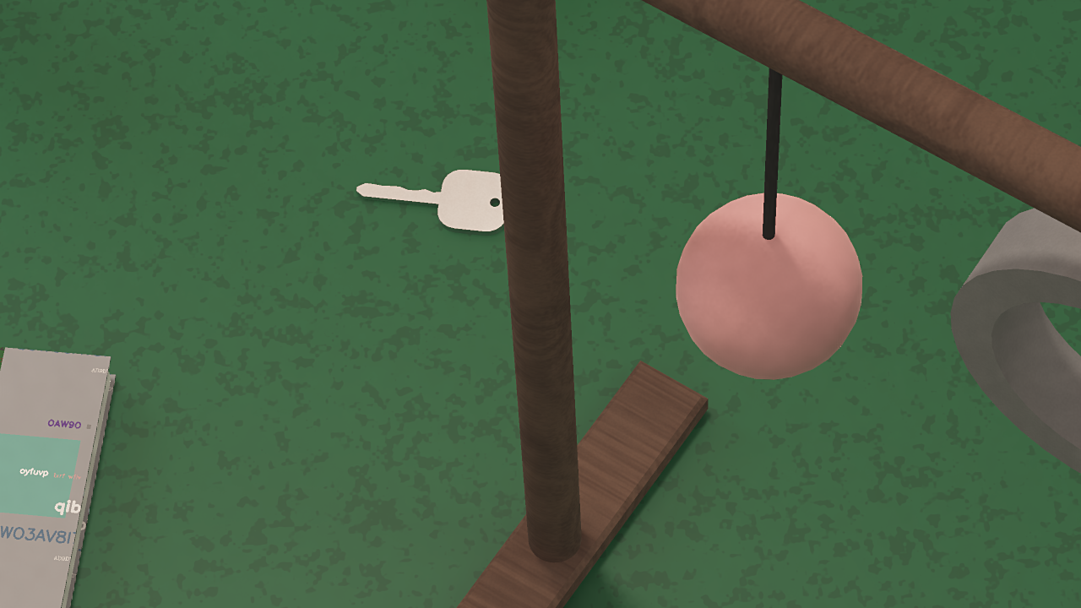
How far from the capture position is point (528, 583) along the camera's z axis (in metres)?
1.32

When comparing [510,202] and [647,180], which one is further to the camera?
[647,180]

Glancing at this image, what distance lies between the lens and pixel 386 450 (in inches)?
53.76

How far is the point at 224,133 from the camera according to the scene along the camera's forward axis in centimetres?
143.9

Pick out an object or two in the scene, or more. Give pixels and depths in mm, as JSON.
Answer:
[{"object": "key", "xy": [453, 201], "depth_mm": 1416}]

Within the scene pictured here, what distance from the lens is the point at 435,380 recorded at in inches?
54.33

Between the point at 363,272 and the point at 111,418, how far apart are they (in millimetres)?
112

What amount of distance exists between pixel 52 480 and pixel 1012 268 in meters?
0.48

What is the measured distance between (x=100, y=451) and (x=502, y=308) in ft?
0.53

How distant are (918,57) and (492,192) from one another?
17.9cm

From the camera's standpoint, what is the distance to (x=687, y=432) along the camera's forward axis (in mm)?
1360

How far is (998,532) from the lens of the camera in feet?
4.40

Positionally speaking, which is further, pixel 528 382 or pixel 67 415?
pixel 67 415

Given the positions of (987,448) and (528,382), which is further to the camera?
(987,448)

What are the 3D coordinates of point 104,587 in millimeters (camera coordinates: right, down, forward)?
(-160, 104, 1341)

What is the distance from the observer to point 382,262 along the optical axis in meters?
1.41

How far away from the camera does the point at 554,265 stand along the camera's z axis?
1.15 m

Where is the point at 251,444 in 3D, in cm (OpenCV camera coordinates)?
(-10.8, 5.3, 136.9)
